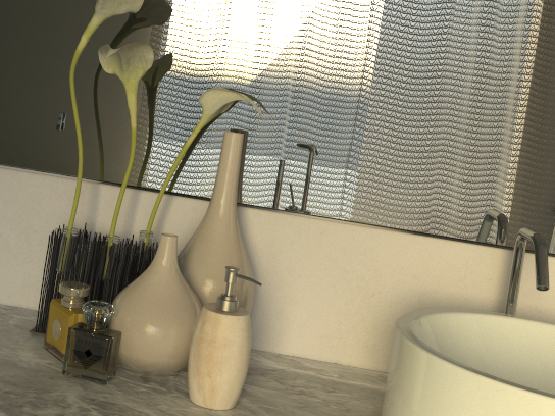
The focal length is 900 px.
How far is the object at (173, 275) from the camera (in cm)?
116.2
